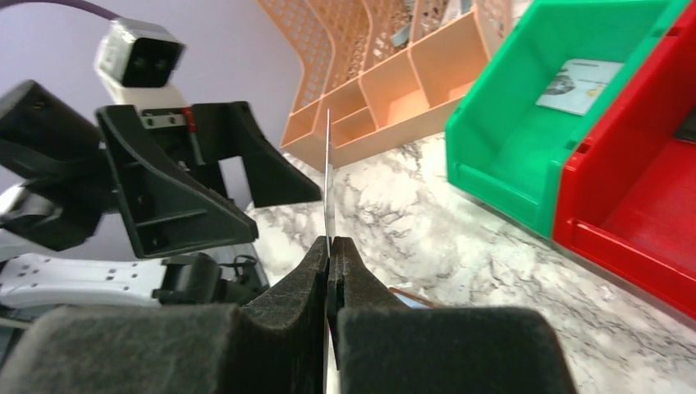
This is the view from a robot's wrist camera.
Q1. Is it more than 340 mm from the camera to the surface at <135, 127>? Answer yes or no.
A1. no

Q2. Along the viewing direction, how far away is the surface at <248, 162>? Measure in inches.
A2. 12.6 in

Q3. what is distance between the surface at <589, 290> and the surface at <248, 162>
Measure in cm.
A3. 29.5 cm

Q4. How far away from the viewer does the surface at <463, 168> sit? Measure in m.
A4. 0.338 m

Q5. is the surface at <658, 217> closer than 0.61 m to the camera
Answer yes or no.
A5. yes

